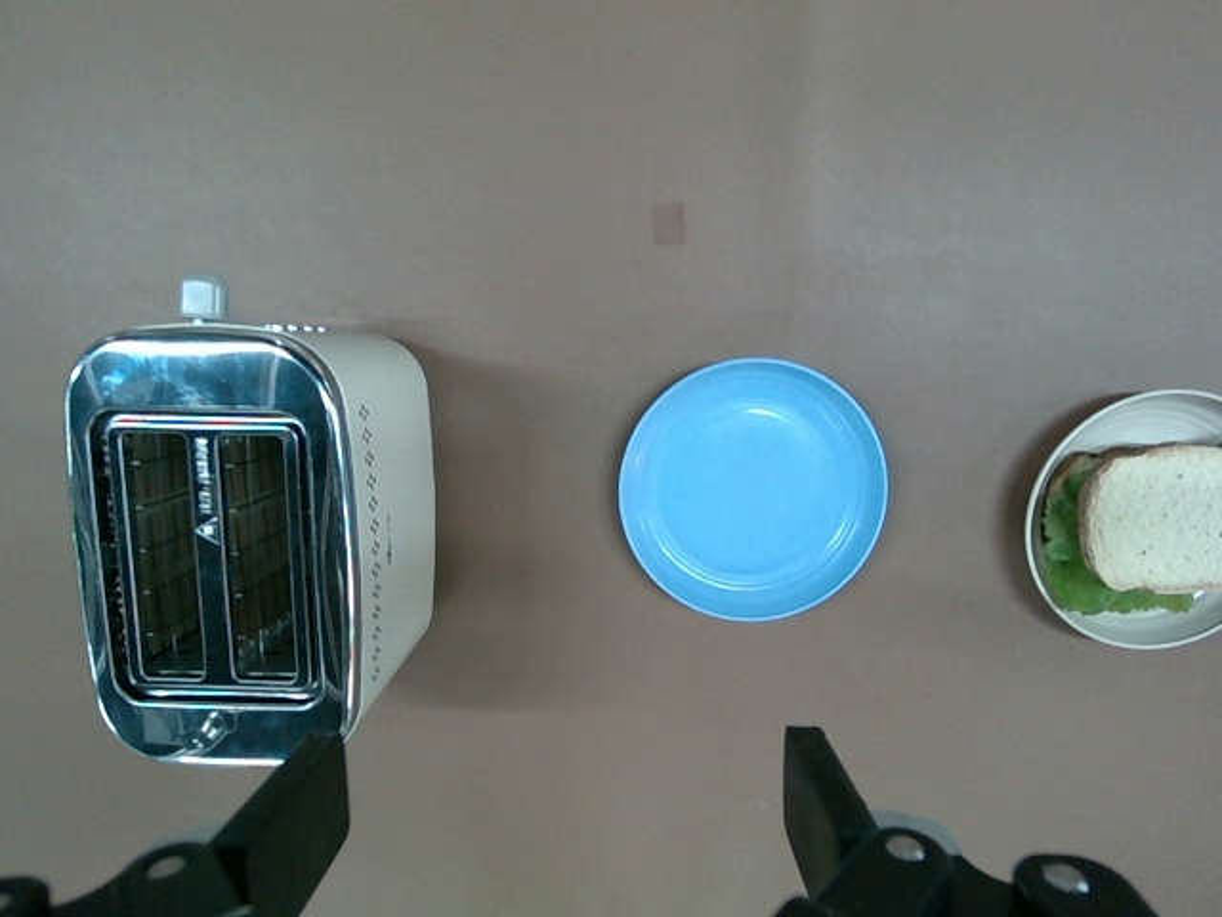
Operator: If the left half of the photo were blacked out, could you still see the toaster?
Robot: no
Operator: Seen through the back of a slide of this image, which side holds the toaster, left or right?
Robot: right
